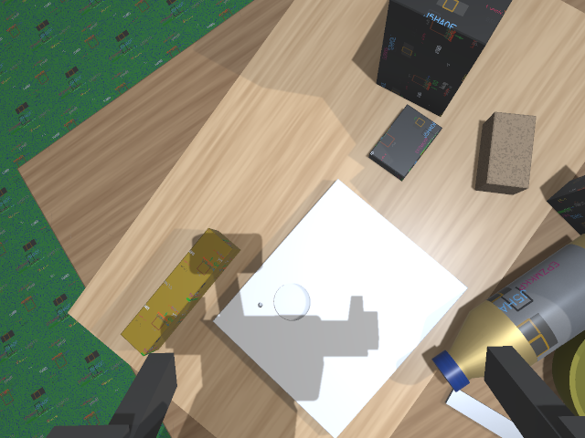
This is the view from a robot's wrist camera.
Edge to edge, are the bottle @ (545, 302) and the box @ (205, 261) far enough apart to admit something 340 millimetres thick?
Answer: Nope
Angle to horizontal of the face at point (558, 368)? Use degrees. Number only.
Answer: 81
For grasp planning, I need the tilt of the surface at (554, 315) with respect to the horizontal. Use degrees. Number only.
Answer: 0
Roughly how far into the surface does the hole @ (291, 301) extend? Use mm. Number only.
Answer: 4
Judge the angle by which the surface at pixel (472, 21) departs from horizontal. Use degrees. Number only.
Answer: 0
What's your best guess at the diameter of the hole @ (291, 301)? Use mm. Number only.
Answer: 33
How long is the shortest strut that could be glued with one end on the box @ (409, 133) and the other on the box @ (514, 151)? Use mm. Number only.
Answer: 37
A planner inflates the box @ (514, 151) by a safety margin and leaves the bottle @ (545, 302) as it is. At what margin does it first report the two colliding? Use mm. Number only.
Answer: 54
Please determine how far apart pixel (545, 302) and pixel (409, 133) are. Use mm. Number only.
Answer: 171
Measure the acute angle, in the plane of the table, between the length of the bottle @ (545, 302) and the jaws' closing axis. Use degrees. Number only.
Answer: 33
